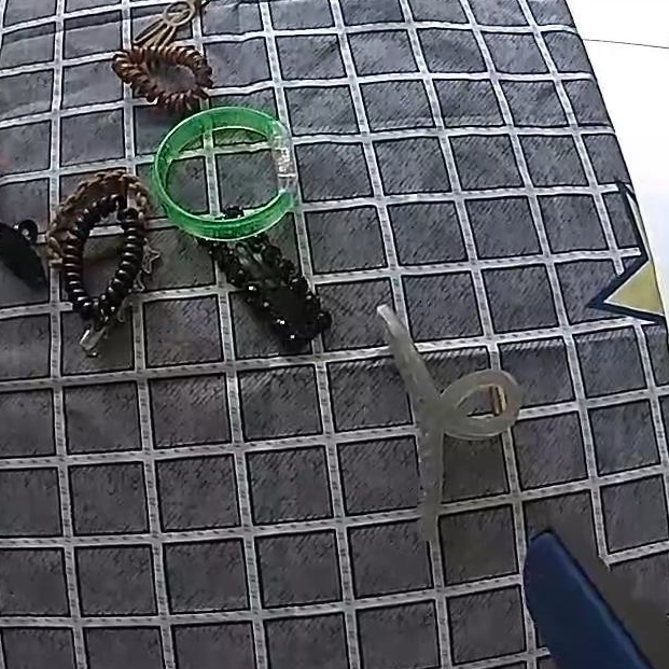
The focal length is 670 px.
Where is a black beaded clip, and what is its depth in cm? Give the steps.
Pixel: (264, 277)
Opposite edges: (235, 241), (315, 337)
Apparent span = √((315 − 235)² + (337 − 241)²) = 125 px
True span ≈ 6.4 cm
Depth = focal length × true span ÷ apparent span = 670 × 6.4 ÷ 125 = 34.3 cm
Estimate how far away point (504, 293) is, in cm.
32.3
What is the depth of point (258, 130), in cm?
35.0
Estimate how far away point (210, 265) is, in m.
0.335
